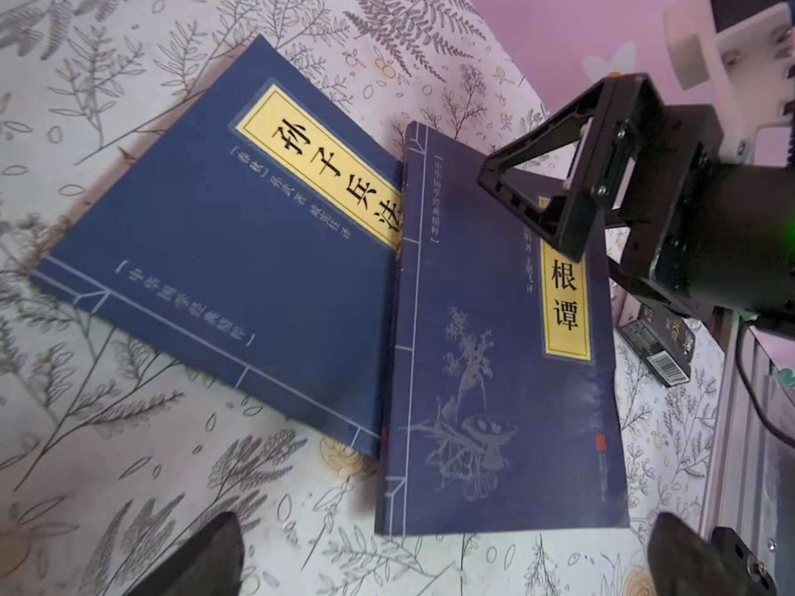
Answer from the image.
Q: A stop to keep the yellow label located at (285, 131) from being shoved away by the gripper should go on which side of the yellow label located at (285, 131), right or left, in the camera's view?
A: Left
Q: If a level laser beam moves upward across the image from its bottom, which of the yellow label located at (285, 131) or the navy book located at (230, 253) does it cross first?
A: The navy book
